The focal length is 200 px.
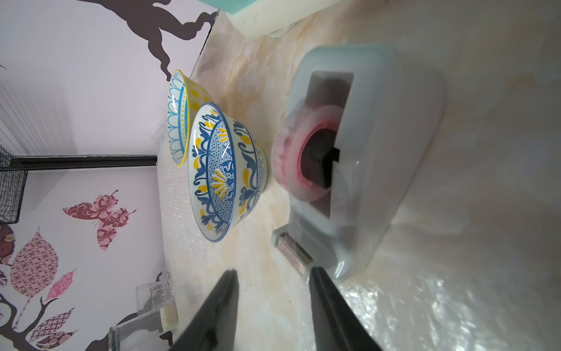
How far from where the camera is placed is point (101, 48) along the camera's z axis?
0.340 m

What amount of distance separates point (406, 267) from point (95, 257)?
2.892 ft

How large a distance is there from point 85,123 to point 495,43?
747 millimetres

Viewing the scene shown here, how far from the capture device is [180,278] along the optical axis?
52.5 cm

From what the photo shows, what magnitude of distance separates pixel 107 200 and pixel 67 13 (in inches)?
23.66

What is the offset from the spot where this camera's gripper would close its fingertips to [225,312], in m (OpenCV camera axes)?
(-0.019, 0.000, -0.020)

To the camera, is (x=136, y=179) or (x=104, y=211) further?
(x=136, y=179)

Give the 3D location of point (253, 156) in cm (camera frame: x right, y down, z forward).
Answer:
(-1.7, -1.1, 16.6)

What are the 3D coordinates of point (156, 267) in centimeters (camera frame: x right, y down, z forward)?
(-44.1, 34.1, 73.6)

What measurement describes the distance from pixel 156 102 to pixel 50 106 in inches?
8.52

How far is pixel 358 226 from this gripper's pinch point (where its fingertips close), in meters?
0.048

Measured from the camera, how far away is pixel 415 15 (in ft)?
0.318

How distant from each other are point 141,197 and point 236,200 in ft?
2.584

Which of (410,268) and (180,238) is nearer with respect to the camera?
(410,268)

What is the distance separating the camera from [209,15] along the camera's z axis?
1.040ft

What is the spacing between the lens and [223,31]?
270 millimetres

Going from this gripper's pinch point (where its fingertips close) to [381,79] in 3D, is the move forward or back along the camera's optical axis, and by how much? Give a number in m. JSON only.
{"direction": "back", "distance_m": 0.023}

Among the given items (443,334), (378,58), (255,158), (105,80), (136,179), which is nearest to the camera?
(378,58)

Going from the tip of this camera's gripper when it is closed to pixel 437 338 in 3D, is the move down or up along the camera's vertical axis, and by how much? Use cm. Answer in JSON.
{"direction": "down", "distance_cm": 2.7}

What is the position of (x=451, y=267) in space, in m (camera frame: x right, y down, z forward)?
(0.083, 0.042, 0.091)

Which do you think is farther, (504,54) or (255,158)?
(255,158)

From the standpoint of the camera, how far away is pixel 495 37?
3.04 inches

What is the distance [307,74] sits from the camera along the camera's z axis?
9.4 cm

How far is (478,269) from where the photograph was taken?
0.277 feet

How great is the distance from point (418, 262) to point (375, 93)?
0.085 metres

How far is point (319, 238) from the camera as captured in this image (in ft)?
0.374

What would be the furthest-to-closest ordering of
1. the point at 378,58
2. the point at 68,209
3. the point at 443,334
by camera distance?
1. the point at 68,209
2. the point at 443,334
3. the point at 378,58
